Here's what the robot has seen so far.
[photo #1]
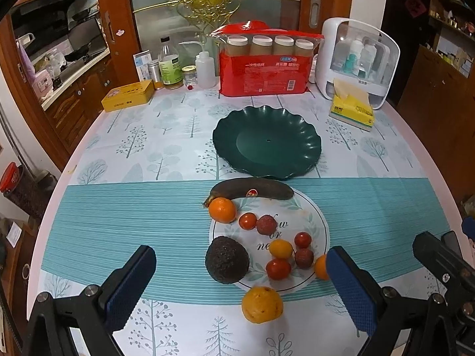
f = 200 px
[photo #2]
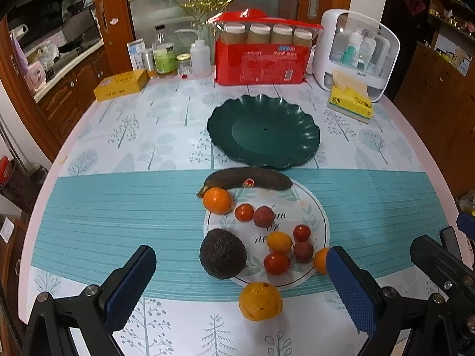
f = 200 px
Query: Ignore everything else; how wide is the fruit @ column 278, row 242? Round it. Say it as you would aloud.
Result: Four centimetres
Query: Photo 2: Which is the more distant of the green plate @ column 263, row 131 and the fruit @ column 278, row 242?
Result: The green plate
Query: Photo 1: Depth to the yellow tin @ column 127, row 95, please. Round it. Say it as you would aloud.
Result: Fifty-five centimetres
